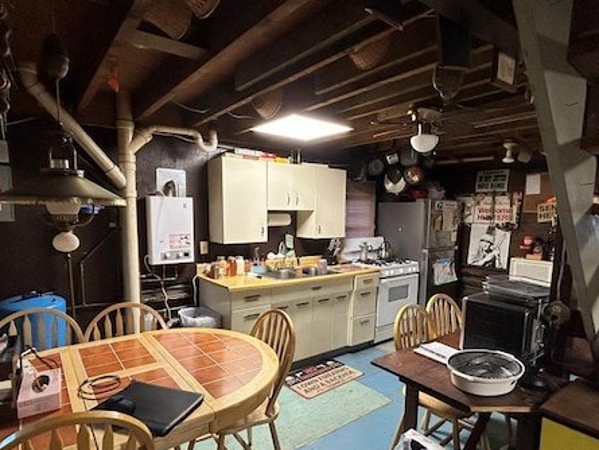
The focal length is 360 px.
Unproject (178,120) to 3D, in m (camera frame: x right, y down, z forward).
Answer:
(-1.03, -0.87, 3.16)

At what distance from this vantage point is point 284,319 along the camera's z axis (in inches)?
82.6

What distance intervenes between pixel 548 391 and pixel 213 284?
254 centimetres

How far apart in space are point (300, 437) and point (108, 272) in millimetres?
2071

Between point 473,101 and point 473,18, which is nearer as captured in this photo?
point 473,18

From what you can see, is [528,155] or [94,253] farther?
[528,155]

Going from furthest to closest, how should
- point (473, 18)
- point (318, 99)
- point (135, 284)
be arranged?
point (135, 284), point (318, 99), point (473, 18)

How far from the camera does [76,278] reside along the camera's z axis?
9.58 ft

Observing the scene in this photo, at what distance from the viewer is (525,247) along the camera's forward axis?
14.4ft

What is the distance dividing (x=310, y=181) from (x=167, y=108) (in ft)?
5.09

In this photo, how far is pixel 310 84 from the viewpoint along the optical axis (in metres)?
2.39

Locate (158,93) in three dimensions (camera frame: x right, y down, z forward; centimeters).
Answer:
(-90, -82, 238)

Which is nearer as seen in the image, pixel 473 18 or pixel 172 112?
pixel 473 18

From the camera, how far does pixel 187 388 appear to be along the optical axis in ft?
4.88

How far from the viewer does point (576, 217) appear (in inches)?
52.0

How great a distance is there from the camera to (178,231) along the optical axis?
3.16m

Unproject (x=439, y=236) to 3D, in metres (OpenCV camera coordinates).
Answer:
(1.74, 0.16, 4.53)

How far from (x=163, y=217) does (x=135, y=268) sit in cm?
48

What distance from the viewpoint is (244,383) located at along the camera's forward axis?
155cm

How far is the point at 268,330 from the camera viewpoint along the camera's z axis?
2250 mm

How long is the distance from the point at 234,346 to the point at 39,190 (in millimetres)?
1223

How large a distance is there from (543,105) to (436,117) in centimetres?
126

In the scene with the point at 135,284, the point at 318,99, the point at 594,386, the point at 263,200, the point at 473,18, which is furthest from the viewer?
the point at 263,200
